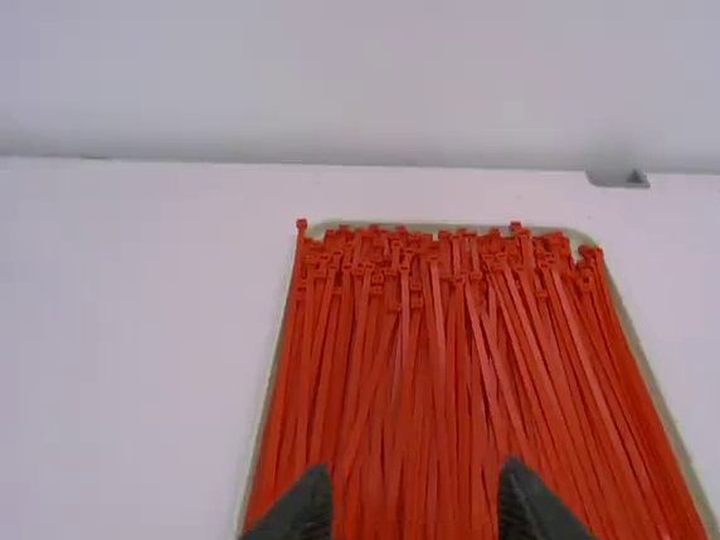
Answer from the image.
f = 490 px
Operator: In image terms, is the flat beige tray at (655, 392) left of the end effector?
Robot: No.
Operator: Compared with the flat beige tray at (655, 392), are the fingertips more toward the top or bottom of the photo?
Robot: Bottom.
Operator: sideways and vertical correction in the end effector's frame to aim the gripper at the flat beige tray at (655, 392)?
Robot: Right: 6.4 in, down: 5.0 in.
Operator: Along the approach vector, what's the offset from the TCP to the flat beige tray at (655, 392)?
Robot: 8.0 in.
